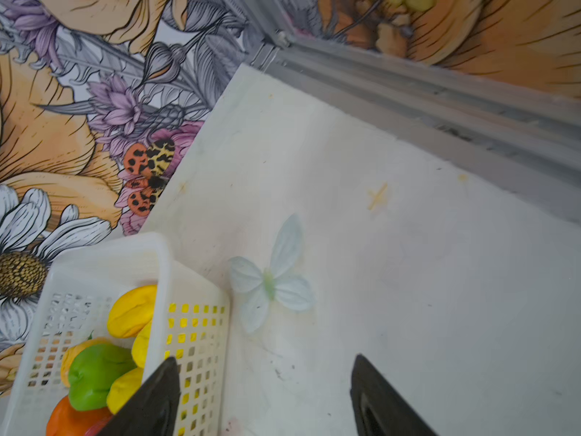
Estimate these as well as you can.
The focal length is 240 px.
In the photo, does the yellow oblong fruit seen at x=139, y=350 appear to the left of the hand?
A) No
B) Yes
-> B)
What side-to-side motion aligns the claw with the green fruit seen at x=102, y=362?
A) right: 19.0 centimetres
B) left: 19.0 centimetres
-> B)
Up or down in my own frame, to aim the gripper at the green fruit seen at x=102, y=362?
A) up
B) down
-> B)
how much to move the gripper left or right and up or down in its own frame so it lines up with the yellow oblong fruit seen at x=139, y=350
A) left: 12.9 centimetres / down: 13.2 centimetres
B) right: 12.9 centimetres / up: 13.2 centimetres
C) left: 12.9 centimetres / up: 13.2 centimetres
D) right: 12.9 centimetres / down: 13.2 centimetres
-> A)
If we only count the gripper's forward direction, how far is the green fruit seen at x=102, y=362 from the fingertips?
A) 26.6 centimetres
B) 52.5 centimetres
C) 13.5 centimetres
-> C)
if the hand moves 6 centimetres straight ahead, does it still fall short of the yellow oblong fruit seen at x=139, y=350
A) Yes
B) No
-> A)
